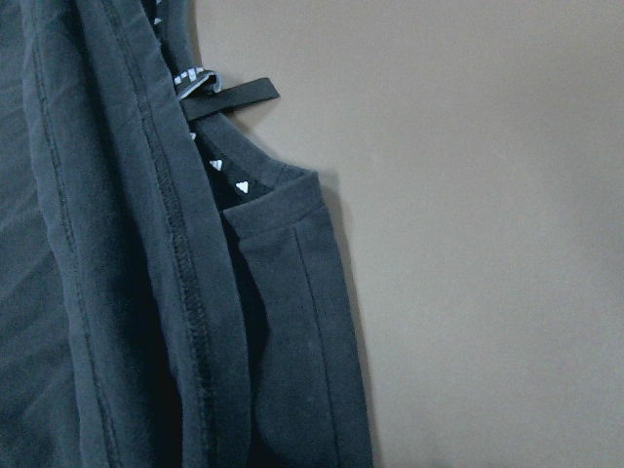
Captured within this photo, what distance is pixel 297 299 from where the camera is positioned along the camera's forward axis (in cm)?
17.4

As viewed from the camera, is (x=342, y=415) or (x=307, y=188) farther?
(x=307, y=188)

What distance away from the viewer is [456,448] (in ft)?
0.496

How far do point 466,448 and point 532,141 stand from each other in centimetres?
12.5

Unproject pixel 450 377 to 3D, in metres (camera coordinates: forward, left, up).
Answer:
(0.160, -0.049, -0.052)

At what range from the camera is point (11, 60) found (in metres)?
0.264

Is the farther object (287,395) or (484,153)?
(484,153)

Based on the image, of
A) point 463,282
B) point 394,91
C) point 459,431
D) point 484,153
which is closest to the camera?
point 459,431

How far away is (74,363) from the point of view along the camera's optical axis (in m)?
0.182

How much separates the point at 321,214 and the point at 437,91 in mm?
84

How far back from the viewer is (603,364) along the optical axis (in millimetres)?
152

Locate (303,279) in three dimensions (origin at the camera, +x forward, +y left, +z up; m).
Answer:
(0.177, 0.004, -0.018)

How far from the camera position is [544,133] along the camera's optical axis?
0.626ft

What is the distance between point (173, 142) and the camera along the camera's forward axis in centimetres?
21.7

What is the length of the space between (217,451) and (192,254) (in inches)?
3.00

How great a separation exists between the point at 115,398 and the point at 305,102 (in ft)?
0.515

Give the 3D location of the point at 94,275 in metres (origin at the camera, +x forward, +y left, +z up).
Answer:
(0.194, 0.094, -0.018)

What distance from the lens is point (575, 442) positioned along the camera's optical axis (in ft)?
0.473

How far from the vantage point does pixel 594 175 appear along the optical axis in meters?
0.179

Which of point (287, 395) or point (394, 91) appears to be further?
point (394, 91)

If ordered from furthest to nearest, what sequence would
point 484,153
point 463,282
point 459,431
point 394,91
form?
point 394,91 → point 484,153 → point 463,282 → point 459,431

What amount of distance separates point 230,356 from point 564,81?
0.184 m

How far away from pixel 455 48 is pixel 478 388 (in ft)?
0.518
